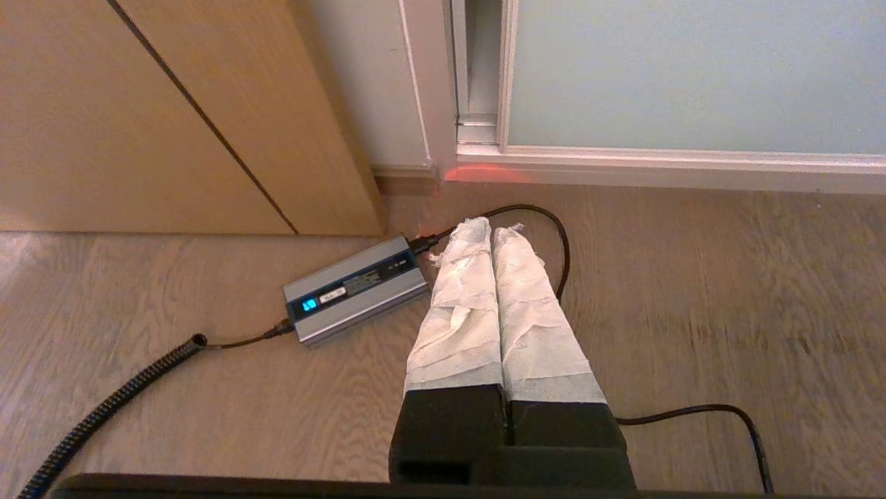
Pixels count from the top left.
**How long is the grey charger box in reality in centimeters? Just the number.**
22.2

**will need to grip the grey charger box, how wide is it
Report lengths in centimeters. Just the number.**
11.0

